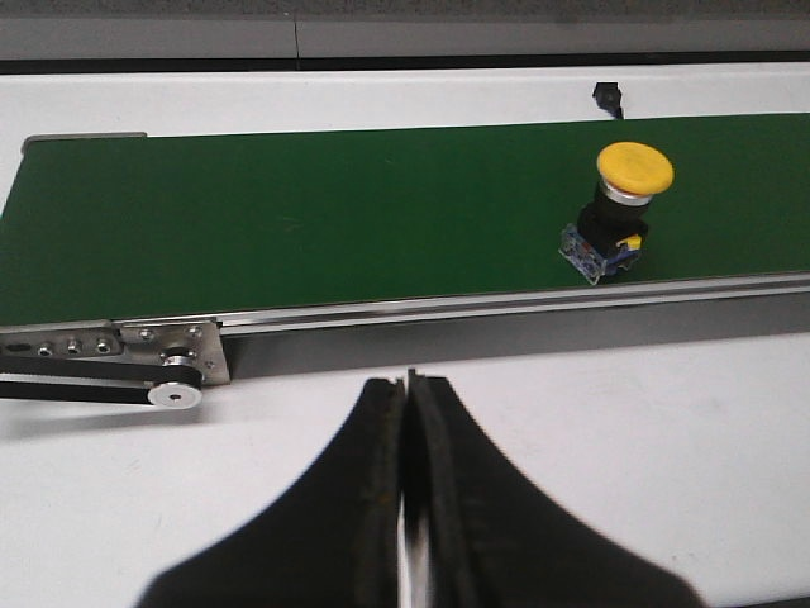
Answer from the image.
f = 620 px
Can you tell whether the yellow button located at [634, 167] is broader than 17 millimetres? (Y/N)
Y.
What's the depth to the yellow button located at [634, 167]? No need to be exact.
~323 millimetres.
